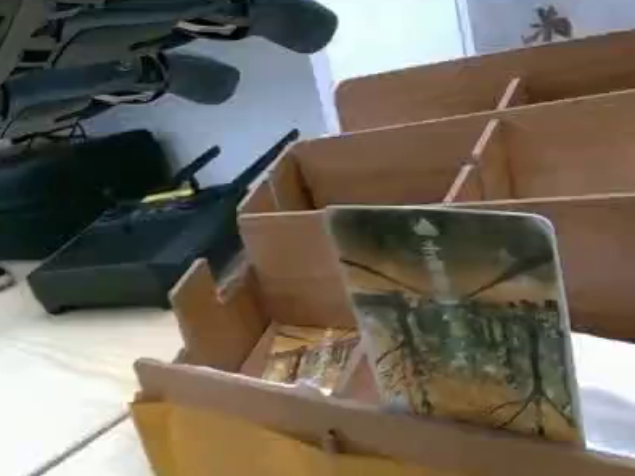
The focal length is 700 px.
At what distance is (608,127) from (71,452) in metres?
0.29

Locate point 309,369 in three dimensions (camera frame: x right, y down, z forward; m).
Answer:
(-0.003, 0.050, 0.265)

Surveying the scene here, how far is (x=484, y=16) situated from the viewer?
35.37 inches

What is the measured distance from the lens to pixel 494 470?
0.16 meters

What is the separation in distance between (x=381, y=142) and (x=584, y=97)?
7.8cm

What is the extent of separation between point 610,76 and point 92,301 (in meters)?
0.44

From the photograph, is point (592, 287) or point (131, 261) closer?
point (592, 287)

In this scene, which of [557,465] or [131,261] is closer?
[557,465]

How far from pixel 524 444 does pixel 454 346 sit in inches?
1.04

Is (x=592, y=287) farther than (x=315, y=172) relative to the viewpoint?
No

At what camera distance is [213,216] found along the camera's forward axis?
56.3 centimetres

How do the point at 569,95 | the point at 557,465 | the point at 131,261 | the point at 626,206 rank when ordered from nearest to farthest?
1. the point at 557,465
2. the point at 626,206
3. the point at 569,95
4. the point at 131,261

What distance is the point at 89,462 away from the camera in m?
0.33

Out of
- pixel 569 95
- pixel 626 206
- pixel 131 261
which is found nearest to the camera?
pixel 626 206

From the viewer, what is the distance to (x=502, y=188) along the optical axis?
0.26 meters

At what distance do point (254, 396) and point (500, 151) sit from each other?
0.13 meters

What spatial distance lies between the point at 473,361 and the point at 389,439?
0.122 feet

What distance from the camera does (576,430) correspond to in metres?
0.14

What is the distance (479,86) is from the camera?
0.29 m

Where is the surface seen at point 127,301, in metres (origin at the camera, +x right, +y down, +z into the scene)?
(-0.149, 0.050, 0.546)

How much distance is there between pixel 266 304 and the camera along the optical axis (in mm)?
294

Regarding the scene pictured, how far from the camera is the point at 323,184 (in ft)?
1.02

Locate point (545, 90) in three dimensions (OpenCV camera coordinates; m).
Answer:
(0.088, -0.056, 0.273)
